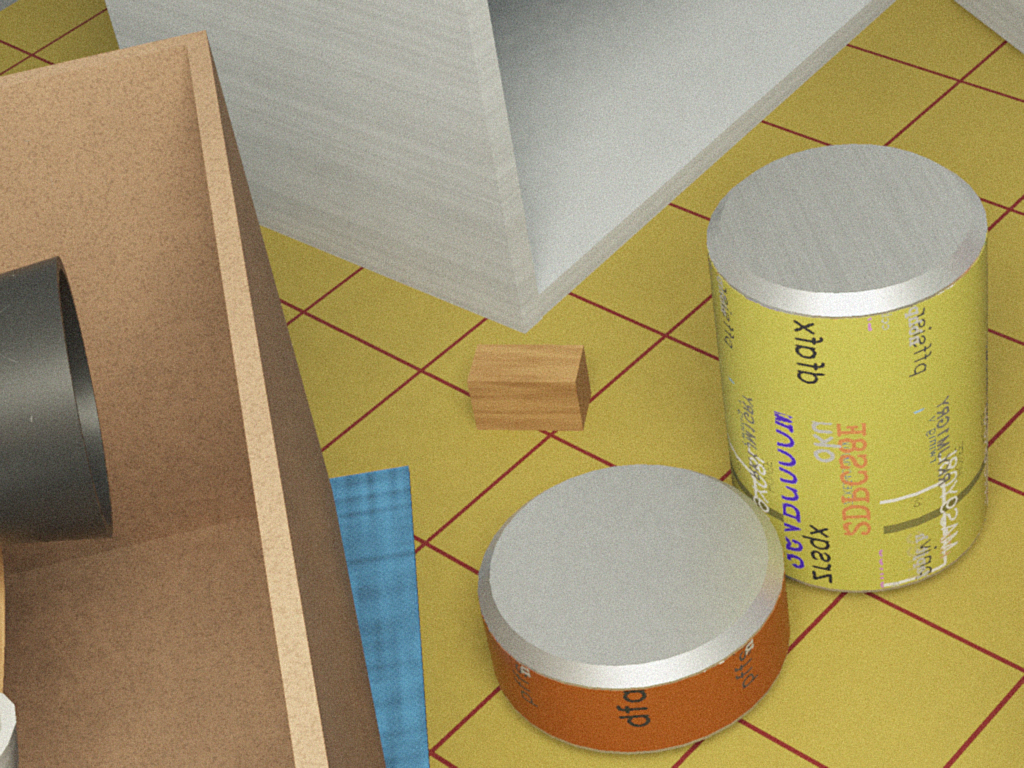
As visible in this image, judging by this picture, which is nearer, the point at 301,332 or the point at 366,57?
the point at 366,57

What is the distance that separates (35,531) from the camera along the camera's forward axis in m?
0.490

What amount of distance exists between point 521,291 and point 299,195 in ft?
0.332

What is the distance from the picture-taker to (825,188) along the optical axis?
579mm

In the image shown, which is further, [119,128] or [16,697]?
[16,697]

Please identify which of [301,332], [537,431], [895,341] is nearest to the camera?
[895,341]

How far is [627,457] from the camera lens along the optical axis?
0.672 m

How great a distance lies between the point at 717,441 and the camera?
672mm

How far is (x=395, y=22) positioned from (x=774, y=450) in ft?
0.624

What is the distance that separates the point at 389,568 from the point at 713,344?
13.8cm

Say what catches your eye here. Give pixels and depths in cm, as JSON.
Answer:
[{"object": "can", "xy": [635, 608], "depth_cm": 57.5}]

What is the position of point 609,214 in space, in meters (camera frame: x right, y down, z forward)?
(0.034, -0.060, 0.754)

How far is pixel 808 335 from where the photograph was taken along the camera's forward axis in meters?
0.551

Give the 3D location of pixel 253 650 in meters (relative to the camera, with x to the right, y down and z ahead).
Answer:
(-0.075, 0.078, 0.625)

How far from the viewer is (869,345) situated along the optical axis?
55.0cm

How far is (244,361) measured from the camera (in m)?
0.458

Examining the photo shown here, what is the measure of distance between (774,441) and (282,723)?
159 millimetres

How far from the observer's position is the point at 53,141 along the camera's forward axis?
573 millimetres
